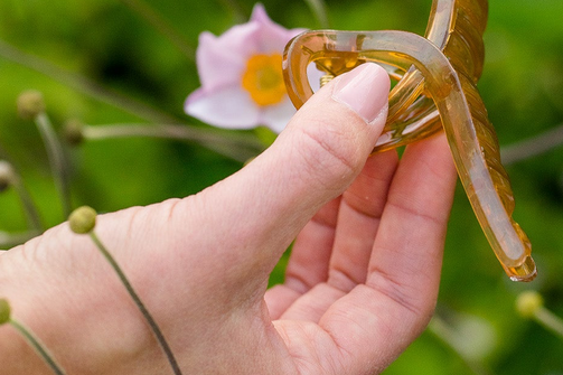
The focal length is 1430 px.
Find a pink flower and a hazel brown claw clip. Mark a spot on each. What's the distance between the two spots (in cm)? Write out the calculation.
Pink flower: pixel (244, 76), depth ~ 47.6 cm
Hazel brown claw clip: pixel (438, 71), depth ~ 37.7 cm
Gap across the image ~ 6.2 cm
Depth gap = 47.6 - 37.7 = 9.9 cm
Distance = sqrt(gap across the image**2 + depth gap**2) = sqrt(6.2**2 + 9.9**2) = 11.7 cm
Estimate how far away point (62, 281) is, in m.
0.375
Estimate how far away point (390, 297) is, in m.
0.424
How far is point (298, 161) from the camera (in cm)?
36.9
